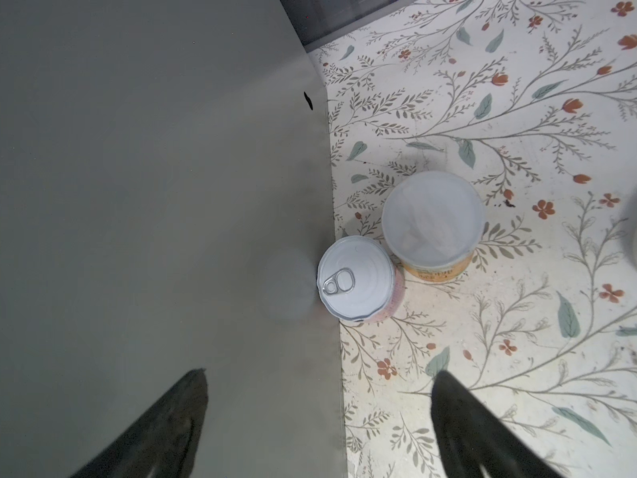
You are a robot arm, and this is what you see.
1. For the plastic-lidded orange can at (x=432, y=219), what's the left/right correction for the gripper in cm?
right by 9.2 cm
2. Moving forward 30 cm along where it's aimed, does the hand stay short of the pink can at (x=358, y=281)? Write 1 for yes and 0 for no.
0
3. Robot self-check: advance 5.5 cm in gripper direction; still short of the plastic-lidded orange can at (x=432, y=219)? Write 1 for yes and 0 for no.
1
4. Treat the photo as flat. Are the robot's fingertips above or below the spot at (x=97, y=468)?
above
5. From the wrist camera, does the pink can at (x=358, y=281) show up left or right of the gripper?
right
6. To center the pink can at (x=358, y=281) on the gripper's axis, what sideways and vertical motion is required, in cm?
right by 3.9 cm and down by 6.0 cm
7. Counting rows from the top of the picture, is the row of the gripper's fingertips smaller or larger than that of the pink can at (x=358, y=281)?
larger
